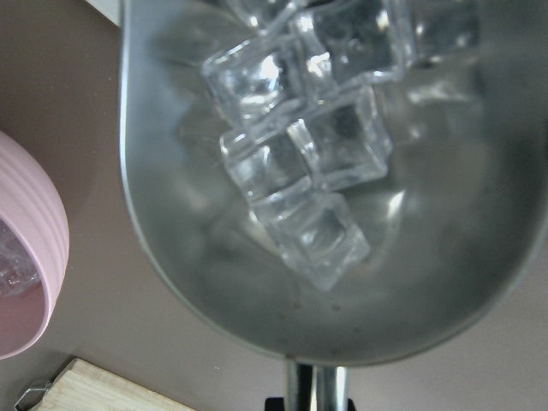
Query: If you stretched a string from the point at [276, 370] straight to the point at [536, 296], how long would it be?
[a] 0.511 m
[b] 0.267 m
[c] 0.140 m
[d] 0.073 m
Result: [b]
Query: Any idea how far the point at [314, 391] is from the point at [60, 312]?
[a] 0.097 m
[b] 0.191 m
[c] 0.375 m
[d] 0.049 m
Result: [c]
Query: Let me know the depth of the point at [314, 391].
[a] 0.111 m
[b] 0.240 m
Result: [a]
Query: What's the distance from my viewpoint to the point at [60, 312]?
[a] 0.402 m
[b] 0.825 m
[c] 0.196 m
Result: [a]
